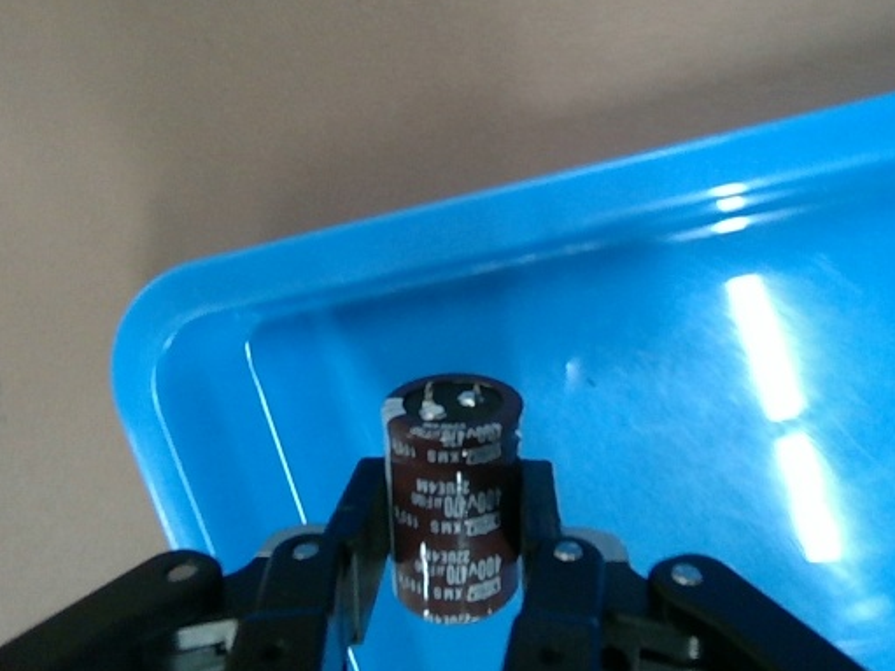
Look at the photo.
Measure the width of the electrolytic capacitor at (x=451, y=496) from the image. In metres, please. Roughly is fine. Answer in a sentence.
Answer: A gripper closing on the electrolytic capacitor at (x=451, y=496) needs an opening of about 0.03 m.
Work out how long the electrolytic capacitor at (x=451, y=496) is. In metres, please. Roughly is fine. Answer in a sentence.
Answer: A ruler laid along the electrolytic capacitor at (x=451, y=496) would read about 0.05 m.
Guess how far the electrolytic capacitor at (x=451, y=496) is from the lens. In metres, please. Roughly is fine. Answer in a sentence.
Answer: Seen from the camera, the electrolytic capacitor at (x=451, y=496) lies at a depth of 0.14 m.
